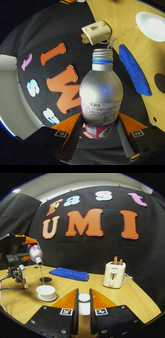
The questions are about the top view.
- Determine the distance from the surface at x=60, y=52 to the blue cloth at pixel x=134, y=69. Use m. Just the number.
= 0.603
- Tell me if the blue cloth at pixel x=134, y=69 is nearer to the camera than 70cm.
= Yes.
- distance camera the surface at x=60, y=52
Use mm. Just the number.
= 591
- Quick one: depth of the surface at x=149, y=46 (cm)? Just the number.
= 13.5
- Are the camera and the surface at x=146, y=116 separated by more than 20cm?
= Yes.
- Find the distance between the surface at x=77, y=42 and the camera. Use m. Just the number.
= 0.545
